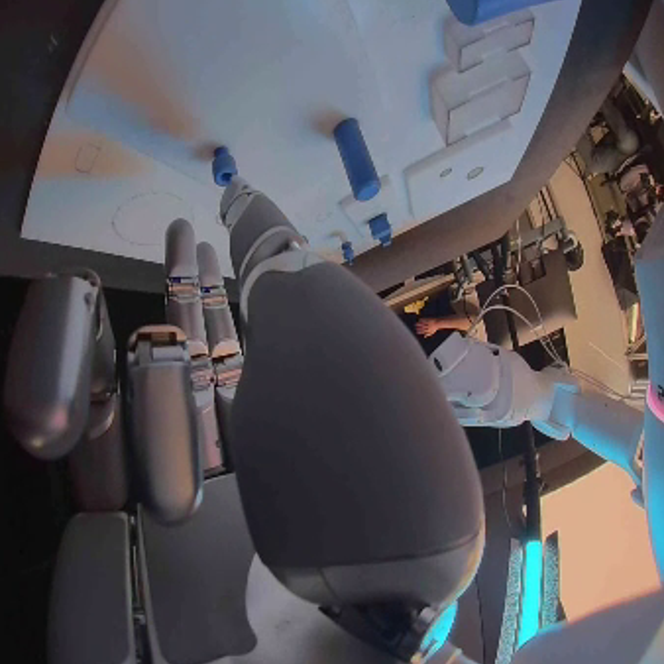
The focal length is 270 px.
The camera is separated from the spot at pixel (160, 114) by 0.089 meters.
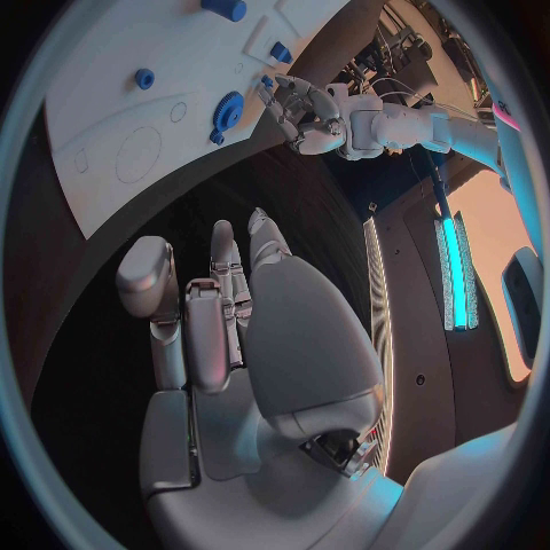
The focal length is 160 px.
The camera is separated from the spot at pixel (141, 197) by 0.171 meters.
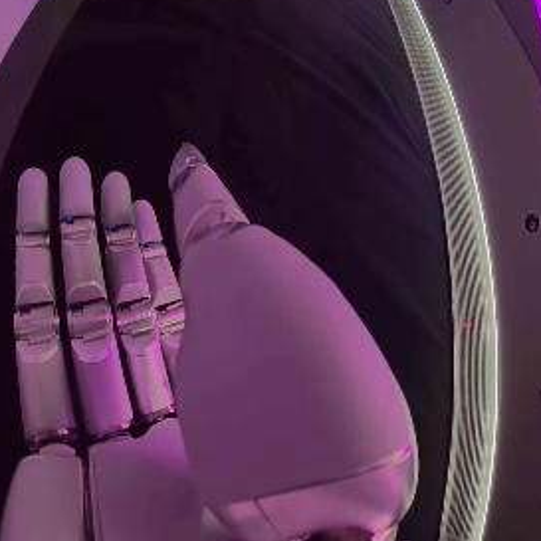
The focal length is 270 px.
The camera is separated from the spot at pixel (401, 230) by 1.193 meters.
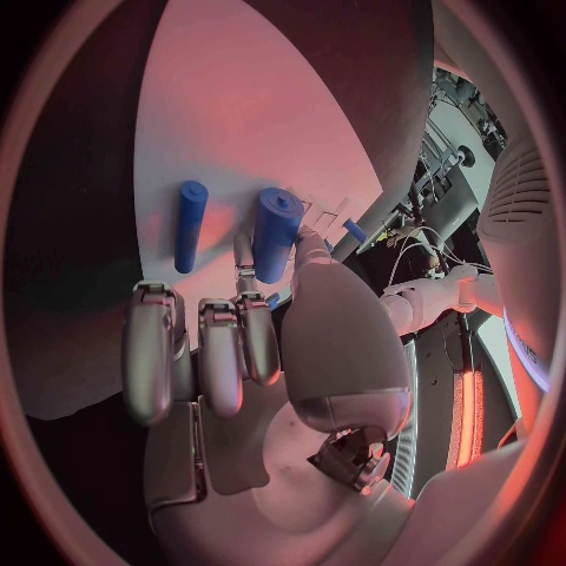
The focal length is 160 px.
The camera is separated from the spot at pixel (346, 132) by 0.103 meters.
